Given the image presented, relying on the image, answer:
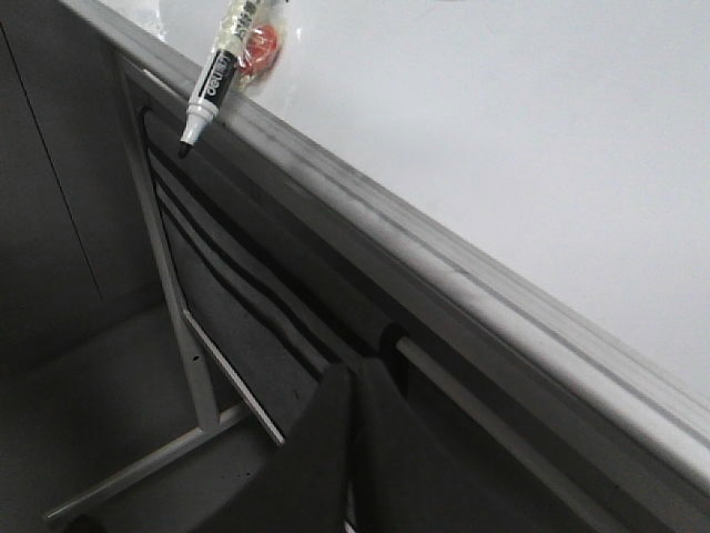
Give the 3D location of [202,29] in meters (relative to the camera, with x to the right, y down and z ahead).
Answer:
(-0.098, -0.141, 0.344)

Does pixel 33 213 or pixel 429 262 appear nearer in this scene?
pixel 429 262

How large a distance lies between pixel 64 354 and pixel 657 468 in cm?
138.8

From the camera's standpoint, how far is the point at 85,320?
127.9 centimetres

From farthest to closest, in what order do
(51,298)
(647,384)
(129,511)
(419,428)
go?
1. (51,298)
2. (129,511)
3. (647,384)
4. (419,428)

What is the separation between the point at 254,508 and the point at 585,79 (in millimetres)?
186

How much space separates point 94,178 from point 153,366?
44.6 cm

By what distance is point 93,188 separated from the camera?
1.106 m

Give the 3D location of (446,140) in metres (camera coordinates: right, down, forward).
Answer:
(0.035, -0.046, 0.218)

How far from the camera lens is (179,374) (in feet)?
4.054

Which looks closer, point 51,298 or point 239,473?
point 239,473

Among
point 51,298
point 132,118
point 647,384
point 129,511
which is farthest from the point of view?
point 51,298

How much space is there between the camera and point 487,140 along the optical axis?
0.208 metres

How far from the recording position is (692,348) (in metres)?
0.154

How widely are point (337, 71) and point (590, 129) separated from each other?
5.00 inches

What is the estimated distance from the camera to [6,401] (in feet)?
3.948

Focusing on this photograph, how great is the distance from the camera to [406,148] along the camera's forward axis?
8.91 inches

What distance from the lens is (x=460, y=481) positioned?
71 mm

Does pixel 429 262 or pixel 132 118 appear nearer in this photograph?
pixel 429 262

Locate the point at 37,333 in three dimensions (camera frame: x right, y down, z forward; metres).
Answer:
(-0.717, 0.175, 1.220)

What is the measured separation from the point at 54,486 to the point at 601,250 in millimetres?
1177

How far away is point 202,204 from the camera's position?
508 millimetres

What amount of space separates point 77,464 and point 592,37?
119.5 cm
